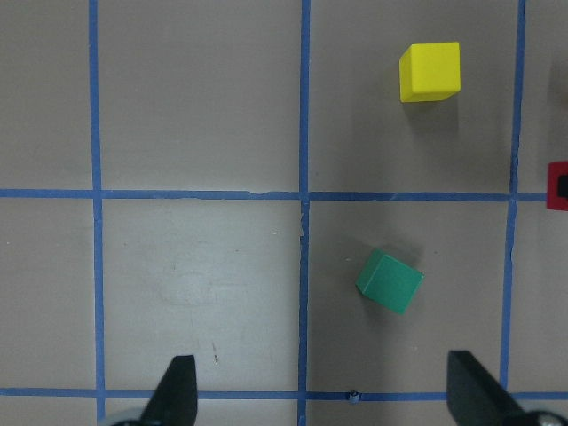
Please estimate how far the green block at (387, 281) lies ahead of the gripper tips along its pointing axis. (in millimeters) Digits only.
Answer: 267
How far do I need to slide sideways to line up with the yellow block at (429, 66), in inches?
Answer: right: 5.1
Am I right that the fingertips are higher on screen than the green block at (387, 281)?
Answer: no
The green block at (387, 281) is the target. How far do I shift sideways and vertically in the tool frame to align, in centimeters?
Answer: right: 9.1 and down: 4.3
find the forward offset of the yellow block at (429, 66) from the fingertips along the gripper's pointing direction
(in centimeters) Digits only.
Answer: 28.0
